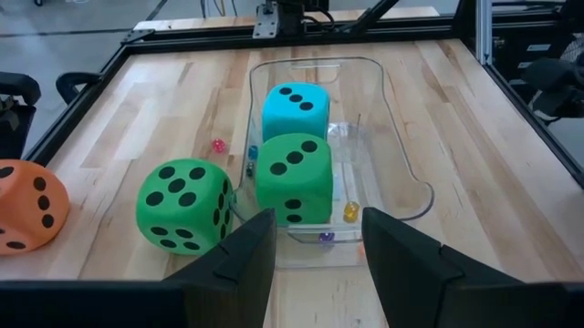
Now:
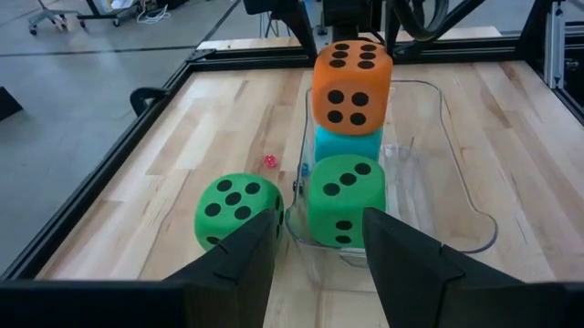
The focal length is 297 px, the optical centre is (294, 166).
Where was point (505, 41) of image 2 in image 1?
[442, 20]
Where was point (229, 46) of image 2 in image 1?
[170, 26]
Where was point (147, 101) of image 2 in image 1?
[77, 87]
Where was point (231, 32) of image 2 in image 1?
[174, 12]
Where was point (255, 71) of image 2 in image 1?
[199, 53]
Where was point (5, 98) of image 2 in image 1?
out of view
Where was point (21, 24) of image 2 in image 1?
out of view
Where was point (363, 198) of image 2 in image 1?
[311, 175]
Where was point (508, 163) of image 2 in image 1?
[446, 135]
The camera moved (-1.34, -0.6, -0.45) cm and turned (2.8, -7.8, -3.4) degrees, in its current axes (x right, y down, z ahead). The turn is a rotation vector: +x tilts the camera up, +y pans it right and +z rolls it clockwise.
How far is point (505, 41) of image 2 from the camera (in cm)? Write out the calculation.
In image 1: (442, 20)
Lens distortion: small
Corrected for the turn = (442, 20) rotated by (-2.8, 7.8, 3.4) degrees = (501, 37)
Shift in x = 501 - 505 = -4 px, too small to triangulate
Depth by eye ~ 61.2 cm
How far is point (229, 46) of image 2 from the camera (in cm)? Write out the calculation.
In image 1: (170, 26)
Lens distortion: small
Corrected for the turn = (170, 26) rotated by (-2.8, 7.8, 3.4) degrees = (225, 43)
Shift in x = 225 - 229 = -4 px, too small to triangulate
Depth by eye ~ 77.8 cm
